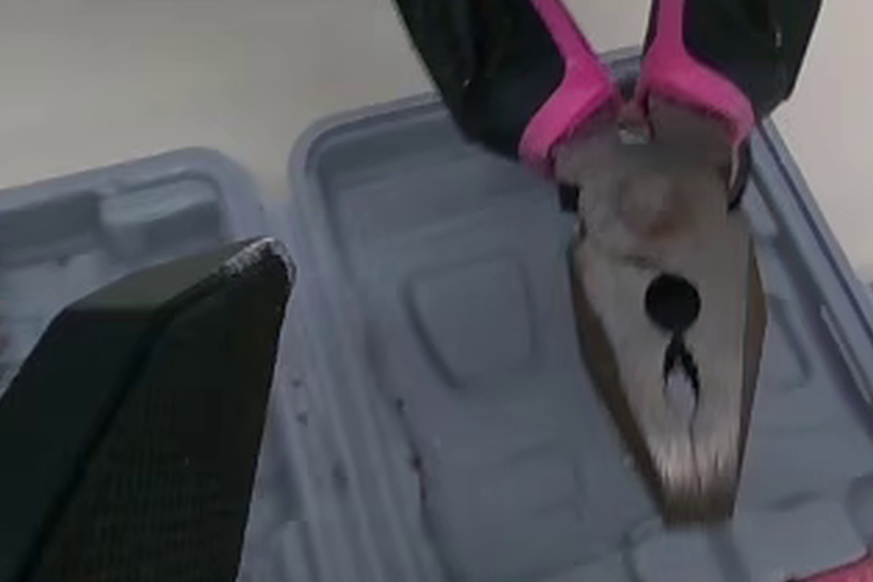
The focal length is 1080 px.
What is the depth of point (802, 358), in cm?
26.1
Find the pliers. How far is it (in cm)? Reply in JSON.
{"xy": [649, 159], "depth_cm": 15.6}
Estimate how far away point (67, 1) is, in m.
0.29
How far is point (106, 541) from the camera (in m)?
0.06
